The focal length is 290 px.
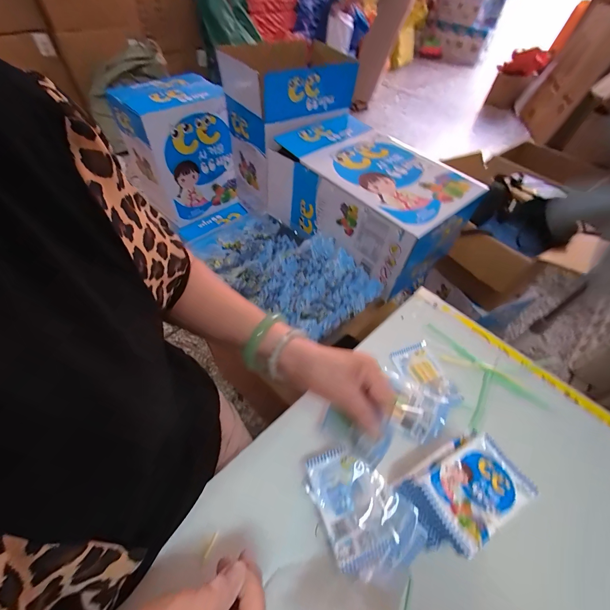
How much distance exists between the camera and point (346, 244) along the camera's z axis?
2.455 feet

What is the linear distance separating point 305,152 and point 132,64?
213.0 centimetres

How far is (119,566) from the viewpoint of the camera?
22.1cm

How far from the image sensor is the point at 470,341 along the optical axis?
1.611ft

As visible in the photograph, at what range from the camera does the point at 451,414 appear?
41.3cm

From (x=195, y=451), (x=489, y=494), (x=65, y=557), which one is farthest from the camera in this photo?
(x=195, y=451)

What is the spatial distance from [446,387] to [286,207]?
0.645 meters

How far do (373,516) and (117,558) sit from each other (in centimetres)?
24.1

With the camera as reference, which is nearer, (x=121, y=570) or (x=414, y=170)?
(x=121, y=570)

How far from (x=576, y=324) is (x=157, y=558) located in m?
1.824

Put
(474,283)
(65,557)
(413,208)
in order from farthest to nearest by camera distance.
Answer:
1. (474,283)
2. (413,208)
3. (65,557)

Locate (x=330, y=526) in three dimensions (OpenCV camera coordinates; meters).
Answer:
(0.027, 0.235, 0.310)

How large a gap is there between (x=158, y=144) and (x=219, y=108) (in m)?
0.217

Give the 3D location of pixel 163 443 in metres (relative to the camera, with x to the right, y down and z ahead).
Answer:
(-0.201, 0.197, 0.414)

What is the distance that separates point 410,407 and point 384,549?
160 millimetres

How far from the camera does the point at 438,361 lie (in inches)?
18.43

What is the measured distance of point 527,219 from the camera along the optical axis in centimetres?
102.9

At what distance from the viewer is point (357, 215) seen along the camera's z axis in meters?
0.667

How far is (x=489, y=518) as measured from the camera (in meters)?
0.289

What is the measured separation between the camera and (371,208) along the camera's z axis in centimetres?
63.9

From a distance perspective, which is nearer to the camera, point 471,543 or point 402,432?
point 471,543

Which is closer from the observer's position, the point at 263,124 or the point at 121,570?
the point at 121,570

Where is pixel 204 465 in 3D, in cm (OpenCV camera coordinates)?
(-14.1, 22.6, 41.0)
